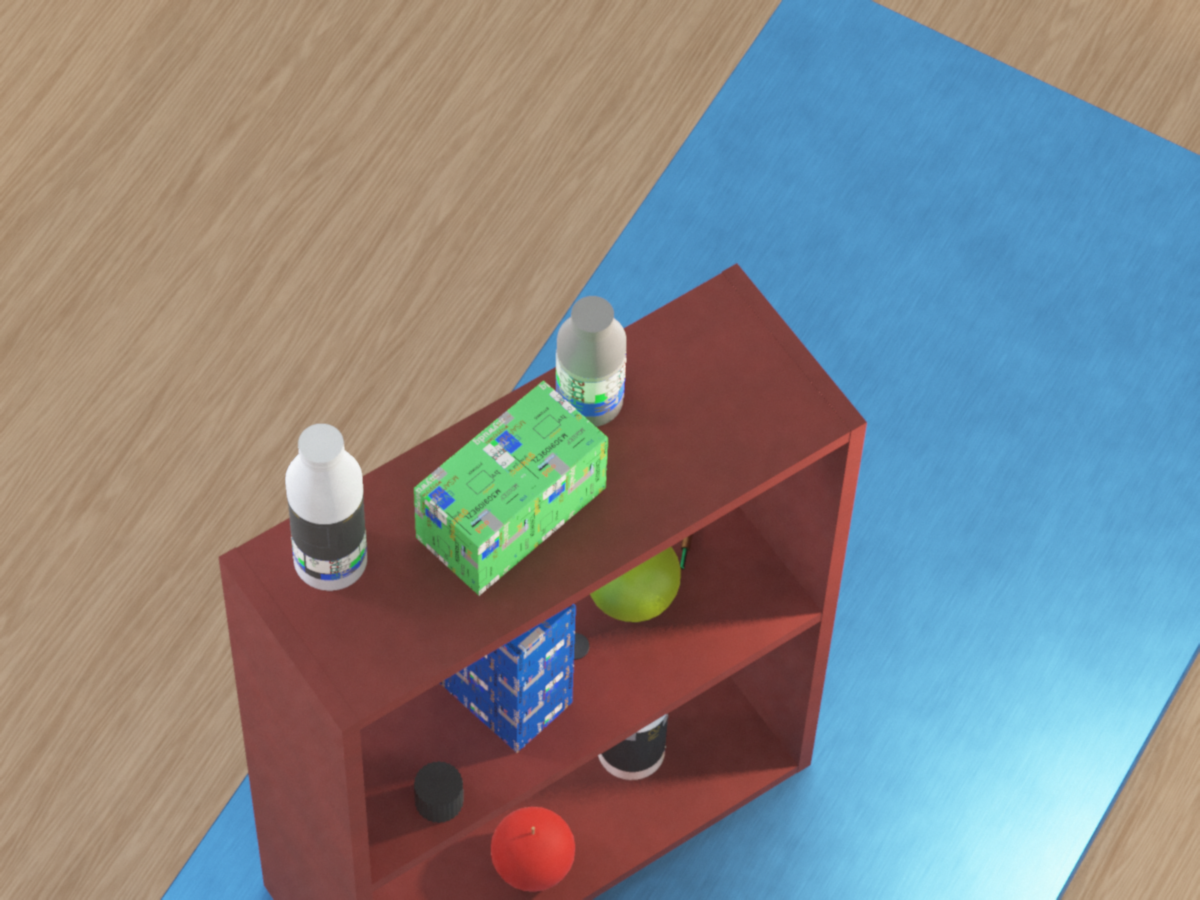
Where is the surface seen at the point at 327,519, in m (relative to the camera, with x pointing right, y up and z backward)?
(-0.185, -0.047, -2.575)

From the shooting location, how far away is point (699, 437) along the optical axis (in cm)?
273.3

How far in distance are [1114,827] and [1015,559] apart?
0.703 m

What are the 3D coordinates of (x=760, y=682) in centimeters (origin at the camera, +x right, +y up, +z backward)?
(13.5, -19.6, -320.5)

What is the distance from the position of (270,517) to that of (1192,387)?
1132 mm

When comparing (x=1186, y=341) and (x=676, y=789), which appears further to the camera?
(x=1186, y=341)

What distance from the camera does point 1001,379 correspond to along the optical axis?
11.286 ft

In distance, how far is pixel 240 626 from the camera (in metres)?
2.729

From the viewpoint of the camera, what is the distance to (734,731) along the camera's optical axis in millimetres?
3243

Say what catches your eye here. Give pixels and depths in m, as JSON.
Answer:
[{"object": "cap", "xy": [438, 792], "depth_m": 2.865}]

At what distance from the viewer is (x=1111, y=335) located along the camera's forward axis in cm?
346.6

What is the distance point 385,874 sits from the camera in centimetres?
286.4

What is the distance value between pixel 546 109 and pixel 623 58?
0.116 m

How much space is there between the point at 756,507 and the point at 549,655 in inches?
10.10

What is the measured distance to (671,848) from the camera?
319.8 cm

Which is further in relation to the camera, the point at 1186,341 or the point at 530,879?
the point at 1186,341

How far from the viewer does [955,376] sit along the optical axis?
344.0cm

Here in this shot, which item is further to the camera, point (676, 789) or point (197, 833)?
point (197, 833)
